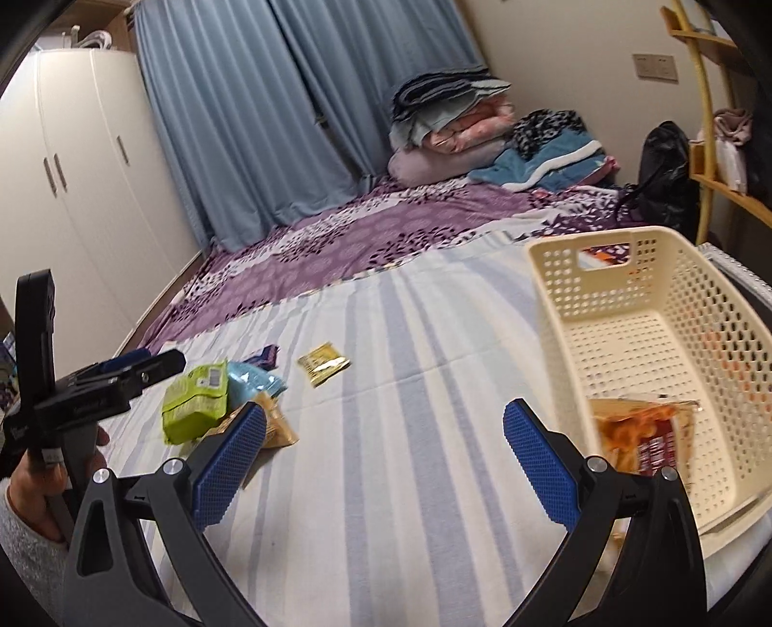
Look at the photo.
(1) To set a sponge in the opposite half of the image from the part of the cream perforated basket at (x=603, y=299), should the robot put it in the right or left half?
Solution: left
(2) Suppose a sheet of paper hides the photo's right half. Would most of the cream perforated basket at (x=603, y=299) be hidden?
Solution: yes
